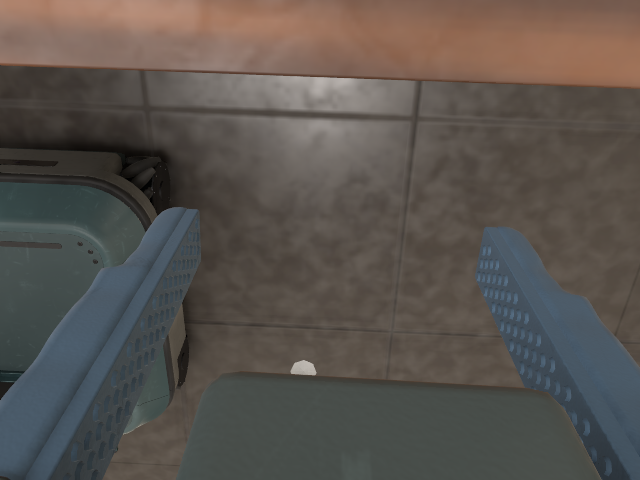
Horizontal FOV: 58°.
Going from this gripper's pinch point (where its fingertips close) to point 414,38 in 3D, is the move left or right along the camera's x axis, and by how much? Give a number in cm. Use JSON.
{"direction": "right", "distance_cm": 3.5}

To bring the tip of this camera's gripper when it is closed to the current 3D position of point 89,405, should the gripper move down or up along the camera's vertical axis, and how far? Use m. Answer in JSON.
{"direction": "down", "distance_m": 0.025}

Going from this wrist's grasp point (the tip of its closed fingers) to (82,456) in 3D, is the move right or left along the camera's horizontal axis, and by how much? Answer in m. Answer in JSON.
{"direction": "left", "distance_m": 0.042}

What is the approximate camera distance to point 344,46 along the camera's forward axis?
9.88 inches

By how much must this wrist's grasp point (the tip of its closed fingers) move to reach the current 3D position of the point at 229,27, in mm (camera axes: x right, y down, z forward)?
(-45, -93, 80)

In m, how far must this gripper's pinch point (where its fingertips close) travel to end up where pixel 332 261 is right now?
1.061

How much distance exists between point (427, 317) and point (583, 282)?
13.26 inches

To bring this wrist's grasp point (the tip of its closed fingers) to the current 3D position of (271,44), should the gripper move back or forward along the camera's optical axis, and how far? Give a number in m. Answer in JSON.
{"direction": "forward", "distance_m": 0.083}

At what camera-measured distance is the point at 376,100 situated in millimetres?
1051

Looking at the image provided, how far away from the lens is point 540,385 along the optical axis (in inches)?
4.65

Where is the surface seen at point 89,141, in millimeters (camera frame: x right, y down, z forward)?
(-444, -190, 1113)

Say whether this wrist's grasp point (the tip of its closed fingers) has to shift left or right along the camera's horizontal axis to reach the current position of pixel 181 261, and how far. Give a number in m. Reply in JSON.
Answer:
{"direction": "left", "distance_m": 0.040}

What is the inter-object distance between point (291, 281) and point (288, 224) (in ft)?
0.463

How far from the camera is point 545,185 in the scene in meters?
1.121

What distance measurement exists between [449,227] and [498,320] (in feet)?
3.452

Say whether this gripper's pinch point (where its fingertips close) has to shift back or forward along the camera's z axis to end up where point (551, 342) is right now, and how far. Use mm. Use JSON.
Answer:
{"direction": "back", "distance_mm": 54}

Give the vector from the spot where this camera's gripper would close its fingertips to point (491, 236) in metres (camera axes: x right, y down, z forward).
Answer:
(0.041, -0.002, -0.010)

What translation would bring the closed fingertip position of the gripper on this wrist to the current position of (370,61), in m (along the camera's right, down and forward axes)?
(0.016, -0.079, 0.085)

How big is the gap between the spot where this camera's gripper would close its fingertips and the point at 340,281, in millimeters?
1089

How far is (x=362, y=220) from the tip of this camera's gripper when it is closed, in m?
1.011
